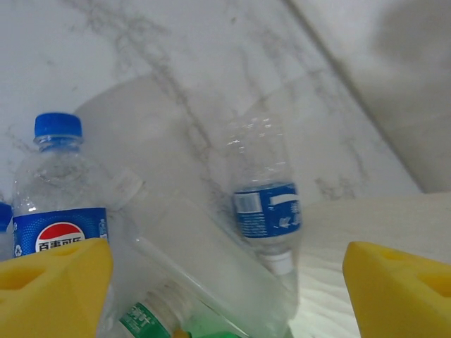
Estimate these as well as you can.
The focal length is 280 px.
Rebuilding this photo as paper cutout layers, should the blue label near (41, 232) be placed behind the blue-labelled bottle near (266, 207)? no
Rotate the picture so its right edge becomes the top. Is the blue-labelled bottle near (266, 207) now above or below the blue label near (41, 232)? above
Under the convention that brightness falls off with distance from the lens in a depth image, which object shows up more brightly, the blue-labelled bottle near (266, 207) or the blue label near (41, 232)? the blue label
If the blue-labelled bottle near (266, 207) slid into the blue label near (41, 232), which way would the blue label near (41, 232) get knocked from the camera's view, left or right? left
